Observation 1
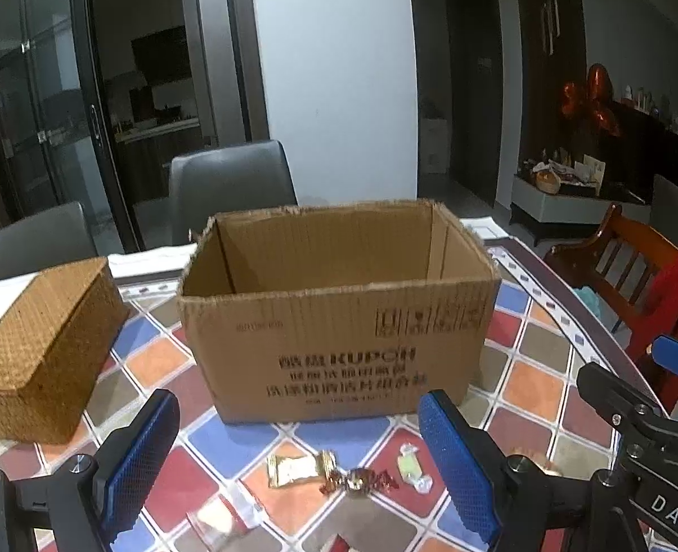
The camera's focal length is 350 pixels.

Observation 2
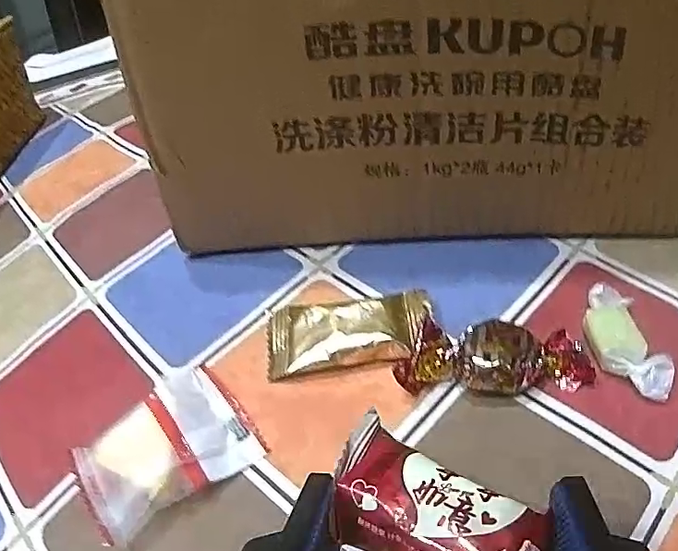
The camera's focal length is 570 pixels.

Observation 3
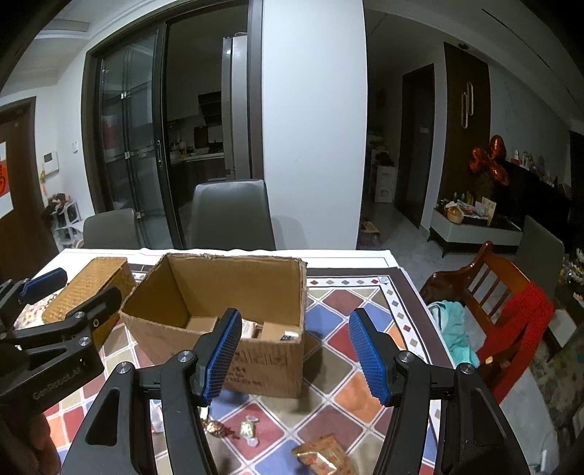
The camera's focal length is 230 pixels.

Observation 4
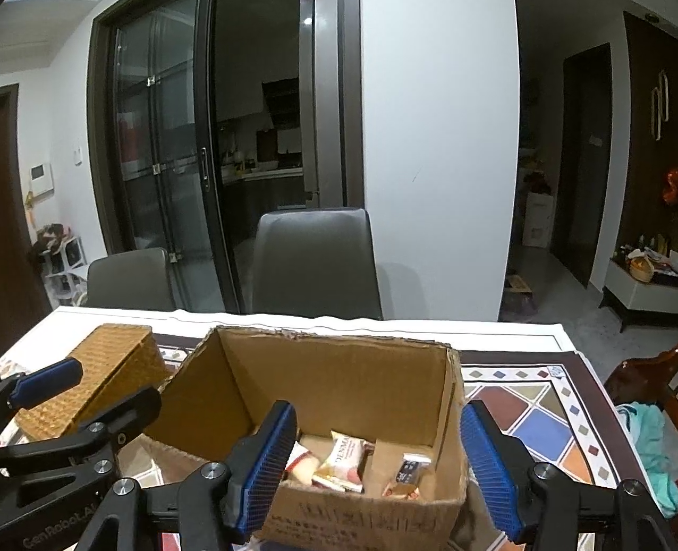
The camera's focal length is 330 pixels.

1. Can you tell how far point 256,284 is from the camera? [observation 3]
34.6 cm
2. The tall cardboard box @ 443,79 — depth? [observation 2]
17.6 cm
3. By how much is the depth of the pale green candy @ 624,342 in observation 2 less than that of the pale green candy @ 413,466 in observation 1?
8.2 cm
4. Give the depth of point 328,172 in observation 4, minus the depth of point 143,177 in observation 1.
-155.1 cm
